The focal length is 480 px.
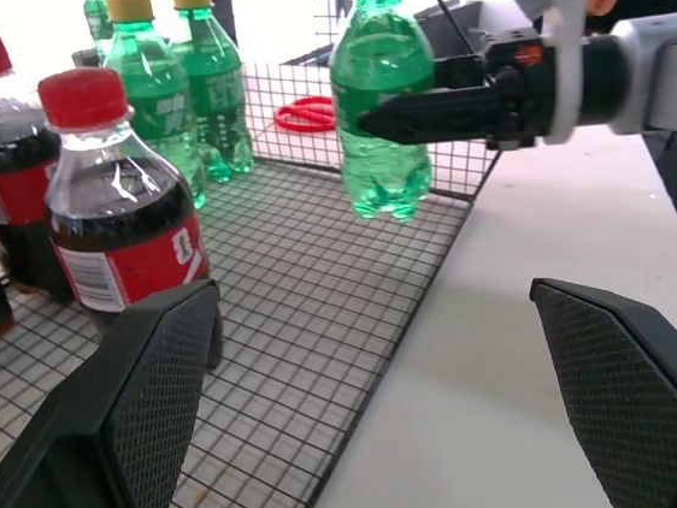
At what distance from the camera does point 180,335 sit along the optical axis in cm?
8.0

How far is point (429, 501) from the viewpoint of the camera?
0.200 meters

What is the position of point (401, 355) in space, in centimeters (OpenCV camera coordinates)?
(3.5, 5.6, 26.3)

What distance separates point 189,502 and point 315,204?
0.248 metres

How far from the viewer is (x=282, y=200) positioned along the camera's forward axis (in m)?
0.401

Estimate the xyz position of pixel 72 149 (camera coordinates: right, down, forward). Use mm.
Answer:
(-101, -40, 176)

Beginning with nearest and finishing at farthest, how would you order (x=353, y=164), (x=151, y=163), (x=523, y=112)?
(x=151, y=163), (x=523, y=112), (x=353, y=164)

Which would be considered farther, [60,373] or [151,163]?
[60,373]

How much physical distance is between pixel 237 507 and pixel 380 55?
232 millimetres

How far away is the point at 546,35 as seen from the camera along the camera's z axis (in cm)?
22.8

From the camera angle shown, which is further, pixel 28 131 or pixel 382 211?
pixel 382 211

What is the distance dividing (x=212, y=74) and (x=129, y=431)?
0.353 meters

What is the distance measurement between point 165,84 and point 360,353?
21.6 cm

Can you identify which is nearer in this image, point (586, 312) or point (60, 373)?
point (586, 312)

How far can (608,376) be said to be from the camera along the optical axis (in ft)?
0.249

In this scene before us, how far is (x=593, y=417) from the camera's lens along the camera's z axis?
0.081 metres

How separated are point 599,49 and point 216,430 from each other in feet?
0.864

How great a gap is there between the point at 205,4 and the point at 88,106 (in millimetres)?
237

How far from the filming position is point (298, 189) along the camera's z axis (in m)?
0.413

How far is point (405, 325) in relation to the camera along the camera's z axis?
27.7 cm

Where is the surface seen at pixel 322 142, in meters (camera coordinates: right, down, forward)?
(-0.018, -0.116, 0.492)

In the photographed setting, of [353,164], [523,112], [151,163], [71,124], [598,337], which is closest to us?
[598,337]

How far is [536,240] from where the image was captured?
0.347m
